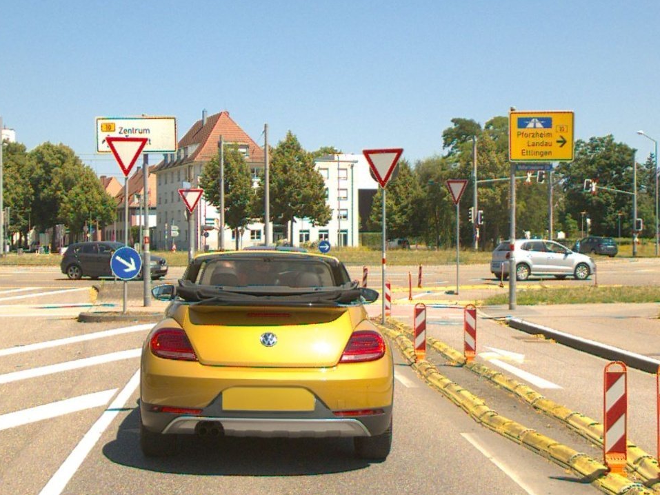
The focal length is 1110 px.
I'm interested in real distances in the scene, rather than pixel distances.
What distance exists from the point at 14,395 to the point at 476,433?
4773mm

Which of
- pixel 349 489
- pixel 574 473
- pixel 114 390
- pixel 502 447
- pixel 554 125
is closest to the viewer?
pixel 349 489

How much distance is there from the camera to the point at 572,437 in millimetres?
9111

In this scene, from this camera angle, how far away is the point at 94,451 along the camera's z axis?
26.5ft

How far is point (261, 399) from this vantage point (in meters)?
7.12

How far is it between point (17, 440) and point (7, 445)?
0.26 feet

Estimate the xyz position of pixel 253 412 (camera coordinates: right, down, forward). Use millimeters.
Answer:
(-497, 1013, 7173)

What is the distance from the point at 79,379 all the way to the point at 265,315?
5.42 m

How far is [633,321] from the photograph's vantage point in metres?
20.3

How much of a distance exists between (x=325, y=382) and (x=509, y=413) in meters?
3.62

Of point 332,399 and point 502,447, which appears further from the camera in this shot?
point 502,447

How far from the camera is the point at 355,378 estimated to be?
23.7 feet

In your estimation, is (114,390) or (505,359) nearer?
(114,390)

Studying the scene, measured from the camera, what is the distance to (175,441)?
7184 millimetres

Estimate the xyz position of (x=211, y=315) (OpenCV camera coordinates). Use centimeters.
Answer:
(-80, 43, 744)

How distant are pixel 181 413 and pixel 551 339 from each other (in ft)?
41.0

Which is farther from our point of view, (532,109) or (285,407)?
(532,109)

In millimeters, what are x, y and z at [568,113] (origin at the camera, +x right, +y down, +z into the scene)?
(5507, -2949, 25936)

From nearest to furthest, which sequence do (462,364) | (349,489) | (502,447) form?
(349,489), (502,447), (462,364)

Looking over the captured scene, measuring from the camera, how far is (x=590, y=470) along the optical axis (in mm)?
7660

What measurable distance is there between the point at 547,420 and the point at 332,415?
342 cm

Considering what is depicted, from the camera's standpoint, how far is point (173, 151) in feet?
83.3

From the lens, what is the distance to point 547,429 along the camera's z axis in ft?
31.0
